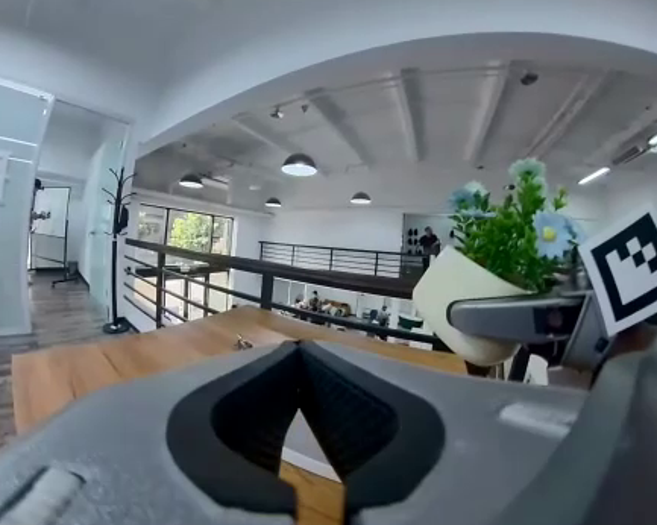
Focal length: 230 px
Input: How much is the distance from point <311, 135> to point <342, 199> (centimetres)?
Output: about 256.7cm
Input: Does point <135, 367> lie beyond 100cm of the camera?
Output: no
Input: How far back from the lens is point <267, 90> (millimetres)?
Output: about 1310mm
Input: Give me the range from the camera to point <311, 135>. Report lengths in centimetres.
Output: about 469.5cm
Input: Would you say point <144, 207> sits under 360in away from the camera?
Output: yes
